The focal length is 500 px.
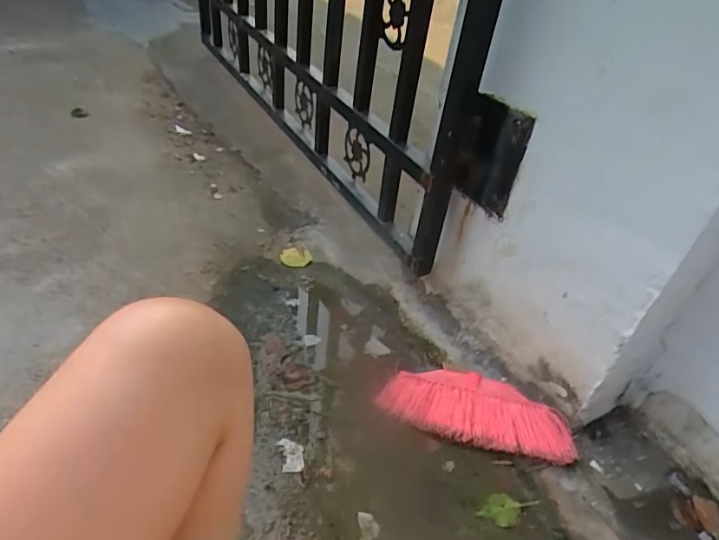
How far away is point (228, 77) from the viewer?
1783 mm

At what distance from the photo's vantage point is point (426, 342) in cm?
106.2

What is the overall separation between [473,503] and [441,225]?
51.0 cm

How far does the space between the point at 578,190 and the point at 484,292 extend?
0.29 m

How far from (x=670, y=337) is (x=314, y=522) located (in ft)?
2.06

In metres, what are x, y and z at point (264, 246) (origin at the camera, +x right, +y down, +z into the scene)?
(-0.236, -0.057, 1.243)

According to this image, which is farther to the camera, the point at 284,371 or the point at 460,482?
the point at 284,371

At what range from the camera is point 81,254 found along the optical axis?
114.2 centimetres

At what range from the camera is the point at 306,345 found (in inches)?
40.54

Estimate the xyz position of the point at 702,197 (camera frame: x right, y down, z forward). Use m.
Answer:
(0.423, -0.089, 0.618)

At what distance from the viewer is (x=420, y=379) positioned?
0.94 metres

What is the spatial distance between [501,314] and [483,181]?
263 mm

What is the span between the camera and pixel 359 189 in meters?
1.27

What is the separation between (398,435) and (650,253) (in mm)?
502

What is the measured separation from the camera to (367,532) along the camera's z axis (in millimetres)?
755

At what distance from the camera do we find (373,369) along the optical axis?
100.6cm

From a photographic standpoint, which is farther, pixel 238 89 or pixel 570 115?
pixel 238 89

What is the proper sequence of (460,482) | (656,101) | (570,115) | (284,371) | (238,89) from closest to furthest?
(656,101), (570,115), (460,482), (284,371), (238,89)

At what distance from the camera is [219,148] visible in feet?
5.38

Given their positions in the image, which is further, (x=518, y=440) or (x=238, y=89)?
(x=238, y=89)

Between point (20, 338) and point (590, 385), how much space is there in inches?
39.52

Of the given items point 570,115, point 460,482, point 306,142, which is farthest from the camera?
point 306,142

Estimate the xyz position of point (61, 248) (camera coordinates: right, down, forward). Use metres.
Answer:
(-0.685, -0.049, 1.153)
